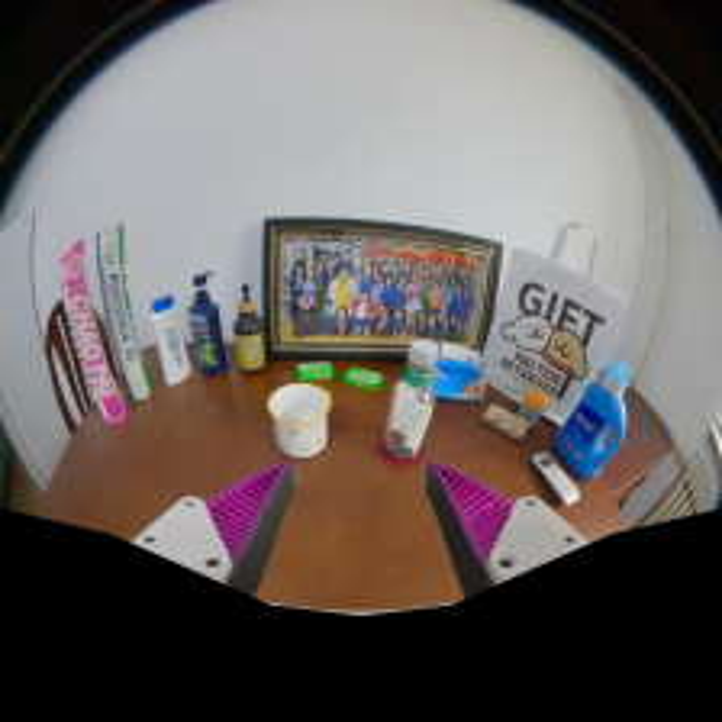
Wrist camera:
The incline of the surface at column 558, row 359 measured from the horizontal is 89°.
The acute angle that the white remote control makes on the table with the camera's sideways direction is 78°.
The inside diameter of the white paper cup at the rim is 88 mm.
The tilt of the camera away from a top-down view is 59°.
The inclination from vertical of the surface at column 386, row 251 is 12°.
